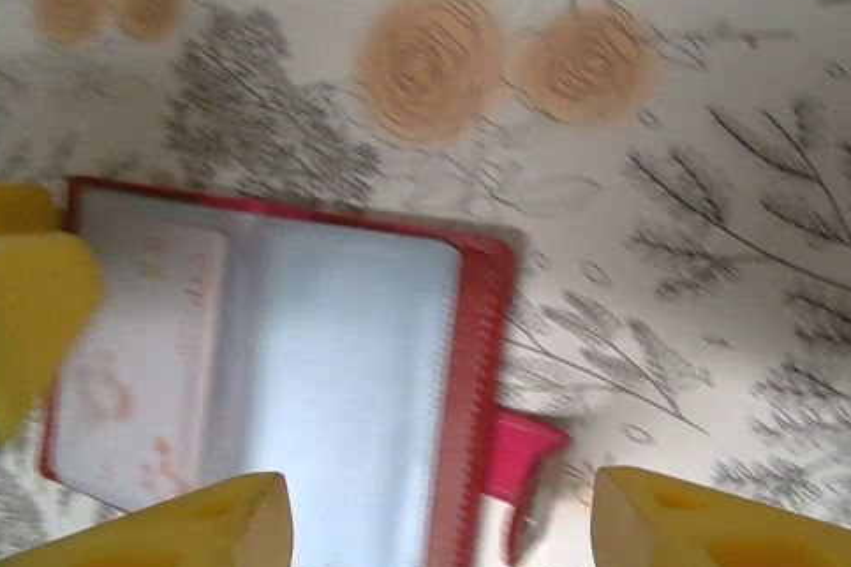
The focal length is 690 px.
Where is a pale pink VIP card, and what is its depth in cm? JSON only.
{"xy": [136, 379], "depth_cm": 21.7}
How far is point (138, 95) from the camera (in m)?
0.225
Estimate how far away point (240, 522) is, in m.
0.075
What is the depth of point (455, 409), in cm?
17.1
